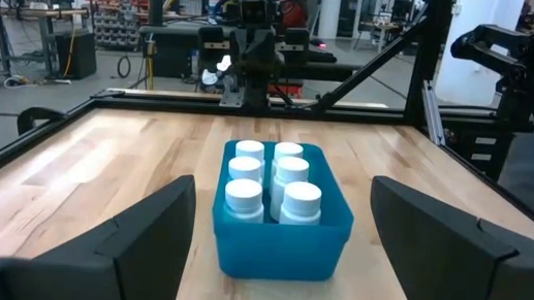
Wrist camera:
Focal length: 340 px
Q: In a straight line, how far is the bottle at x=301, y=205 from the fingertips?
A: About 21.6 cm from the bottle at x=301, y=205.
